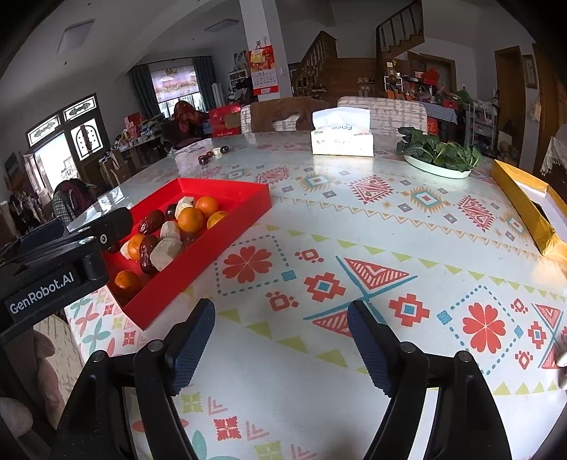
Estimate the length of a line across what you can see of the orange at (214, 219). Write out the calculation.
Physical size ≈ 2.7 cm
Edges: (207, 225), (224, 211)
Size in the image = √((224 - 207)² + (225 - 211)²) = 22 px
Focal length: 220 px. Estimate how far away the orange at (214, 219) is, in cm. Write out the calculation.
Depth = focal length × physical size / size in the image = 220 × 2.7 / 22 = 27.0 cm
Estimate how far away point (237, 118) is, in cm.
248.5
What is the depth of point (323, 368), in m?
0.131
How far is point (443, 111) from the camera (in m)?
1.710
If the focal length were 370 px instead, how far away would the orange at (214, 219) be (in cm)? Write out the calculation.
Depth = focal length × physical size / size in the image = 370 × 2.7 / 22 = 45.4 cm
